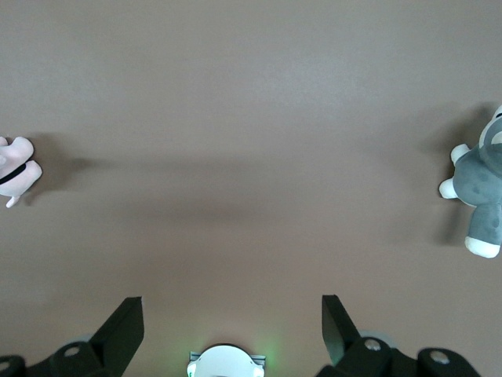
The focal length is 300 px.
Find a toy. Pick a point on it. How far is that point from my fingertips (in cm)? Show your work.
Where the fingertips would meet: pixel (232, 300), depth ≈ 16.4 cm
Toy: pixel (20, 174), depth ≈ 60.0 cm
Ahead = object depth - fingertip depth = 60.0 - 16.4 = 43.6 cm
Right of the fingertips ≈ -45.4 cm
Down from the fingertips ≈ -9.0 cm
Total distance = √(ahead² + right² + down²) = √(43.6² + (-45.4)² + (-9.0)²) = 63.6 cm
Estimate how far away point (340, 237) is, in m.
0.659
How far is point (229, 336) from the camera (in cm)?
73.1
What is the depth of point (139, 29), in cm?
57.2
